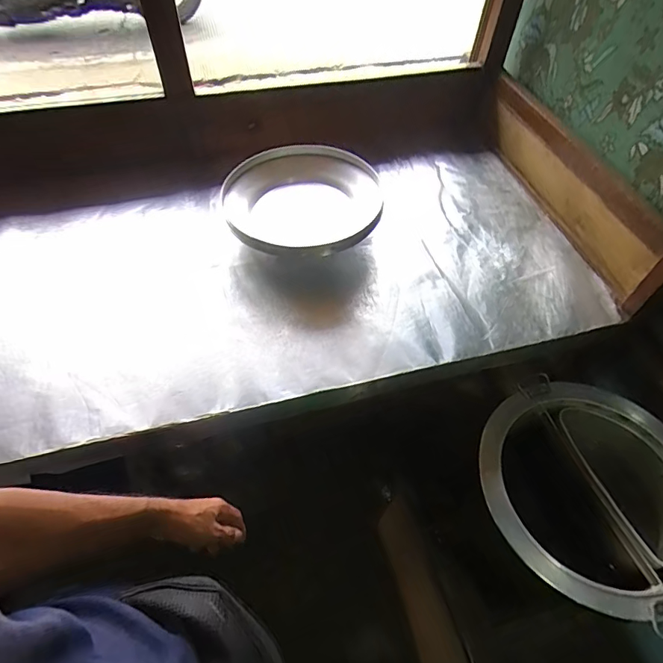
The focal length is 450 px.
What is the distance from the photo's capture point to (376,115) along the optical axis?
1390 mm

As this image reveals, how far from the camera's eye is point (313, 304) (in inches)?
34.94

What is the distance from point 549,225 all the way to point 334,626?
44.89 inches

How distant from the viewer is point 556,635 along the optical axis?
996 millimetres

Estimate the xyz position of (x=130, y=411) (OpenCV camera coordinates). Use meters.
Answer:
(-0.333, 0.133, 0.742)

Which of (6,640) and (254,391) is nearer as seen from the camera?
(6,640)

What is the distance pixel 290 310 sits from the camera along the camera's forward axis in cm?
87.4

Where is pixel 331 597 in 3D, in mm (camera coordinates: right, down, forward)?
(1, 698, 1176)

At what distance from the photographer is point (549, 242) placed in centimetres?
103.1

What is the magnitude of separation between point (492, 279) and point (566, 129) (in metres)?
0.43

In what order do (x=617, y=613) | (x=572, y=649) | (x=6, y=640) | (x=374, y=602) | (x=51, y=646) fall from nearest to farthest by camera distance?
1. (x=6, y=640)
2. (x=51, y=646)
3. (x=617, y=613)
4. (x=572, y=649)
5. (x=374, y=602)

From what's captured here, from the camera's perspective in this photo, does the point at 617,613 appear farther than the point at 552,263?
No

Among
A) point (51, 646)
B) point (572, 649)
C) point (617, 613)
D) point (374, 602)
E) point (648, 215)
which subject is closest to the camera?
point (51, 646)

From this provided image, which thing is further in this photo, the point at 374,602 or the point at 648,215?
the point at 374,602

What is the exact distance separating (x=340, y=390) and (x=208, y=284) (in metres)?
0.40

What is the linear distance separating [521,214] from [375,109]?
0.58 metres

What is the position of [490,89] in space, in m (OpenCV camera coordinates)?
(0.448, -0.681, 1.266)

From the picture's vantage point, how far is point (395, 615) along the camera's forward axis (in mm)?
1145

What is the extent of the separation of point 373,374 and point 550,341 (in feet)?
1.17

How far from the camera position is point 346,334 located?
84.5 cm

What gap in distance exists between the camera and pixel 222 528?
25.56 inches

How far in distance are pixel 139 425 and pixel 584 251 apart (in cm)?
97.9

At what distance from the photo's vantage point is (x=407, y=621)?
113.6 centimetres
